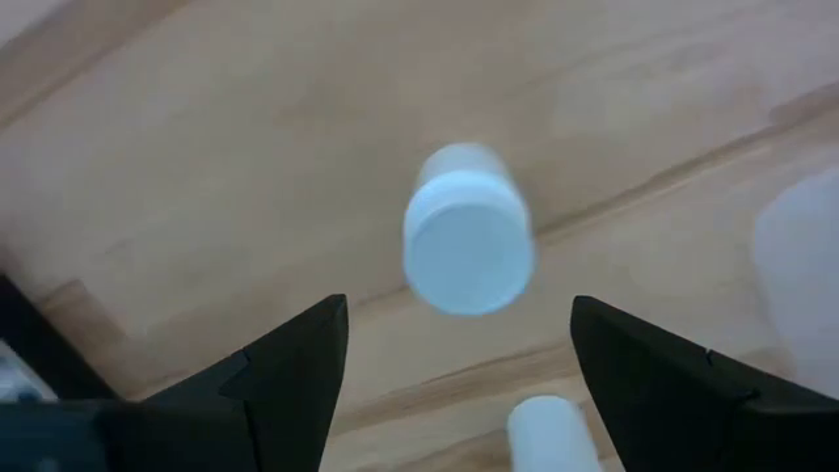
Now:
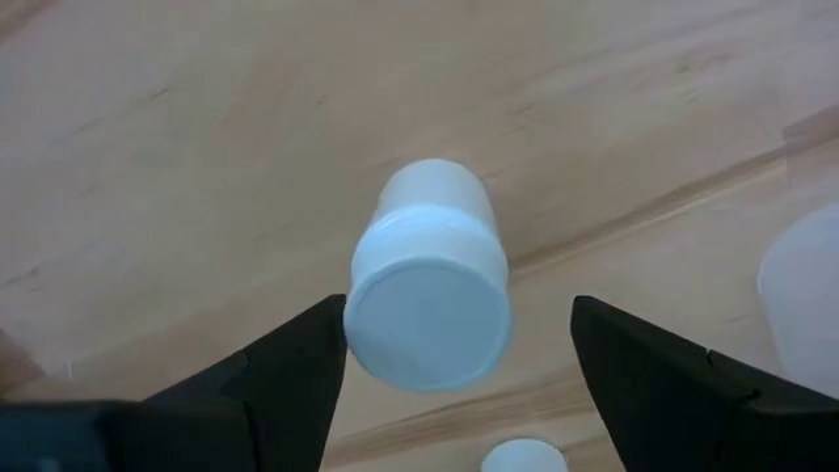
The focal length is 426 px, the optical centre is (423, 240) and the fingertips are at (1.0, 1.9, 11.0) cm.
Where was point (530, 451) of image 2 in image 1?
[551, 405]
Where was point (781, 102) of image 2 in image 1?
[763, 91]
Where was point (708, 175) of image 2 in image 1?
[700, 154]
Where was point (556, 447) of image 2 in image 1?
[574, 403]
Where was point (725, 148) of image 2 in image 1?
[716, 130]
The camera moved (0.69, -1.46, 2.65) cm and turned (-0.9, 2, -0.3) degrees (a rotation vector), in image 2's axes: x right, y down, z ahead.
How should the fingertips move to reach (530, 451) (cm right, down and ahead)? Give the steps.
Match in image 1: (551, 405)
Lens distortion: small
Without the rotation = (551, 405) rotated by (0.9, -2, 0.3) degrees = (533, 396)
Disparity in y = 396 - 451 = -55 px
Pixels from centre = 396 - 240 = 156 px
Depth = (focal length * move down - pixels from centre * move ahead) / disparity = (426 * (-1.46) - 156 * 2.65) / (-55) = (-621.96 - 413.4) / (-55) = -1035.36 / (-55) = 18.8 cm
Right of the camera = (x - centre x) * depth / focal length = (530 - 423) * 18.8 / 426 = 4.7 cm
Down from the camera = (y - centre y) * depth / focal length = (451 - 240) * 18.8 / 426 = 9.3 cm
From the fingertips = (right, down, depth) - fingertips = (4.7, 9.3, 18.8) - (1.0, 1.9, 11.0) = (3.7, 7.4, 7.8) cm
Between the fingers? no
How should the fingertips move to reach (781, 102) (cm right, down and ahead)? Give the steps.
Match in image 1: (763, 91)
Lens distortion: small
Without the rotation = (763, 91) rotated by (0.9, -2, 0.3) degrees = (742, 89)
Disparity in x = 742 - 781 = -39 px
Pixels from centre = 742 - 423 = 319 px
Depth = (focal length * move right - pixels from centre * move ahead) / disparity = (426 * 0.69 - 319 * 2.65) / (-39) = (293.94 - 845.35) / (-39) = -551.41 / (-39) = 14.1 cm
Right of the camera ~ 12.0 cm
Down from the camera ~ -4.6 cm
From the fingertips = (right, down, depth) - fingertips = (12.0, -4.6, 14.1) - (1.0, 1.9, 11.0) = (11.0, -6.5, 3.1) cm
Between the fingers? no
